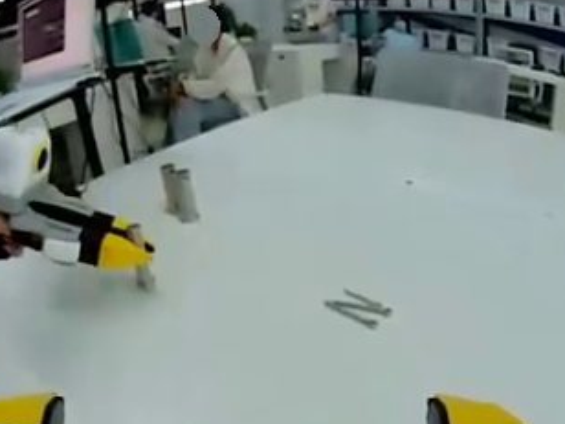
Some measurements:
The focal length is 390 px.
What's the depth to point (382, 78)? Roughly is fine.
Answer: 46 inches
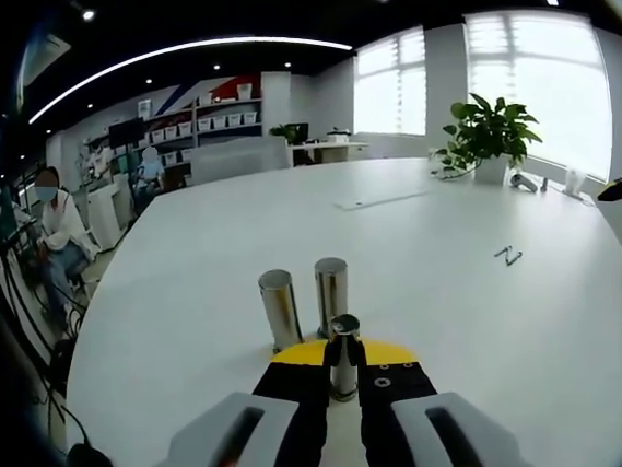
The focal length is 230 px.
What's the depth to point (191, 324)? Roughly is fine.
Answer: 7 inches
